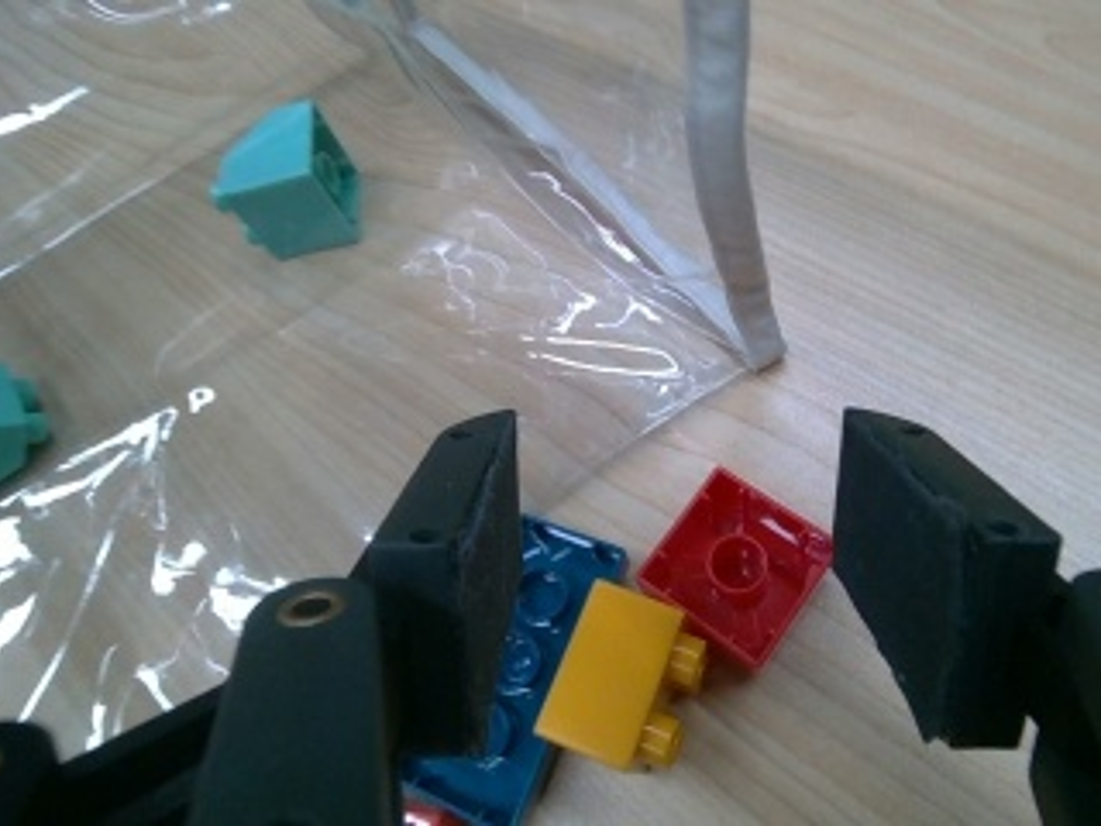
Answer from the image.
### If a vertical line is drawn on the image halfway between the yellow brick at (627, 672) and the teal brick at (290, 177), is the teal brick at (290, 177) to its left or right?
left

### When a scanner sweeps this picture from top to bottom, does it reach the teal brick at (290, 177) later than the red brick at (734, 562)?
no

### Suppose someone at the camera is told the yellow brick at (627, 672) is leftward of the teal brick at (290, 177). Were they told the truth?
no

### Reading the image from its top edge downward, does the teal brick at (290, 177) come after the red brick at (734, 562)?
no

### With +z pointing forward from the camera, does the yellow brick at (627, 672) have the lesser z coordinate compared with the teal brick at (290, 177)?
yes

